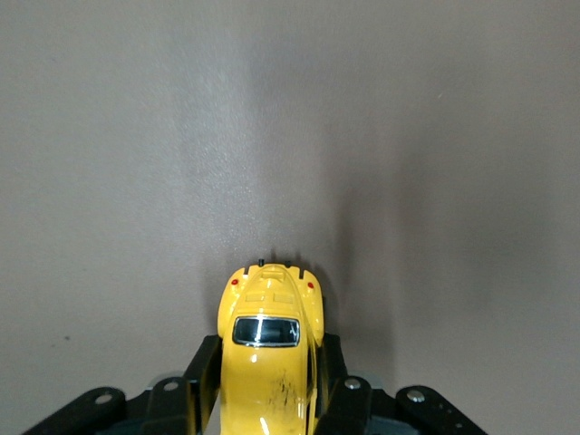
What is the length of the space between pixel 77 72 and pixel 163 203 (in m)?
0.07

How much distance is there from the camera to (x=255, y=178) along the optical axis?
15.8cm

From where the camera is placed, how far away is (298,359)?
134 mm

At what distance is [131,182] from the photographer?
0.16 metres

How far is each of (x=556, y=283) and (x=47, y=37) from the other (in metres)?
0.25

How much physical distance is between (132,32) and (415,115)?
0.13 meters

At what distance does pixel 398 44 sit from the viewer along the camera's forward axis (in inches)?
5.80

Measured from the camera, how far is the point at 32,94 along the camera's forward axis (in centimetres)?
15.7

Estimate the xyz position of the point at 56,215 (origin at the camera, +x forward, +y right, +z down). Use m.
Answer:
(0.165, -0.112, -0.003)

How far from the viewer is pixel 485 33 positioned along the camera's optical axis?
14.5 centimetres

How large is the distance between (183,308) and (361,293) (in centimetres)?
8.5

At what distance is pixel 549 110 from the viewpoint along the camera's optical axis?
148 mm

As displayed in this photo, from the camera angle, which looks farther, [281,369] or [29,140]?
[29,140]

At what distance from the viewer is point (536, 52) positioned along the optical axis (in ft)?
0.48

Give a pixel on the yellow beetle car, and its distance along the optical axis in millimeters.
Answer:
[267,362], 131 millimeters

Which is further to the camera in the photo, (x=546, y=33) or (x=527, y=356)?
(x=527, y=356)

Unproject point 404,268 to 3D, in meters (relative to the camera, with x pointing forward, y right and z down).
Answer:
(0.161, 0.051, 0.022)
